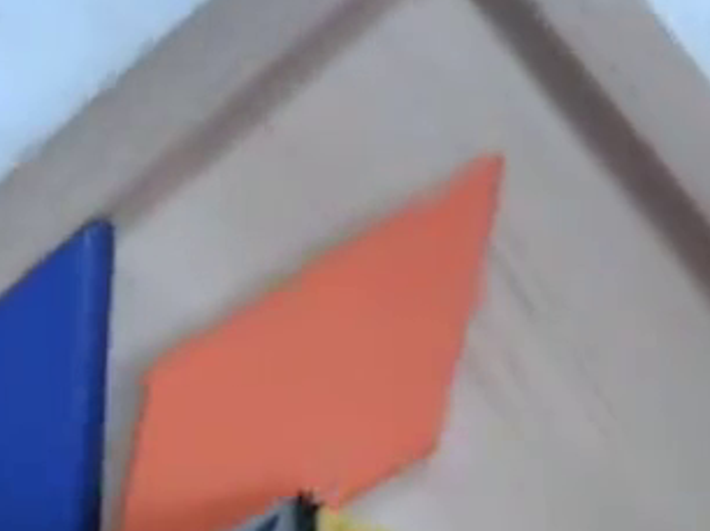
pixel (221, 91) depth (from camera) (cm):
12.7
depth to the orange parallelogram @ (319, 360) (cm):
12.9
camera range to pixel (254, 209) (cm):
13.2
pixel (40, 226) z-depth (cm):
12.8
